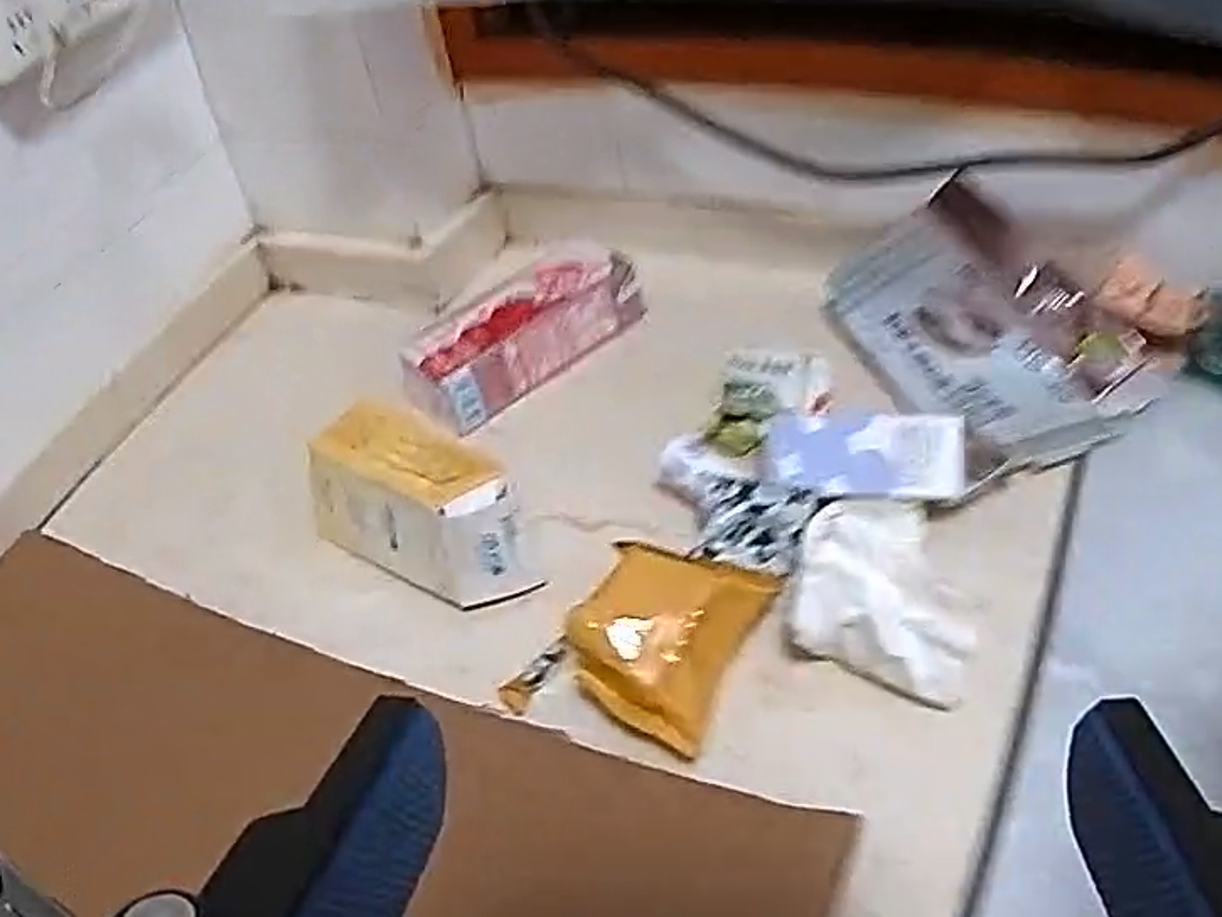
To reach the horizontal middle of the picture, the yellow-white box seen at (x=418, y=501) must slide right.
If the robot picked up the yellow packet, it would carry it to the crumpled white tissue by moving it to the right in the frame.
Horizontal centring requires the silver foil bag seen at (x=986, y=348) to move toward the left.
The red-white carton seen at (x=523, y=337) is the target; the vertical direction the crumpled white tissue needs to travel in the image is up.
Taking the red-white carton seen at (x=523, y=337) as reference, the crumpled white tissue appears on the right side in the photo.
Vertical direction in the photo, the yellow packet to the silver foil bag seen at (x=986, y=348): up.
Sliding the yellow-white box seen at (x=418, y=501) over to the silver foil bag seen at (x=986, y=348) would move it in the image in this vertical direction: up.
